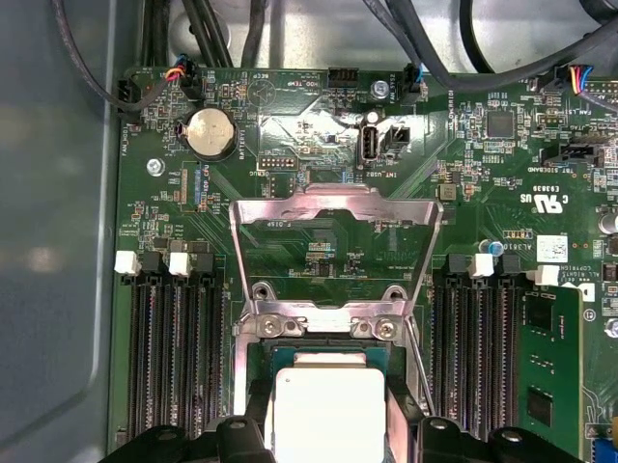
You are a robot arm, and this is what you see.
Prompt: How far is the green circuit board at 475,151 from where the picture was taken?
A: 1.3 inches
B: 6.4 inches
C: 2.9 inches
Response: B

Prompt: To grasp the chip at 500,127, what opening width is needed?
Response: 0.4 inches

Prompt: What is the distance between the camera and the chip at 500,127?
A: 3.9 inches
B: 6.4 inches
Response: B

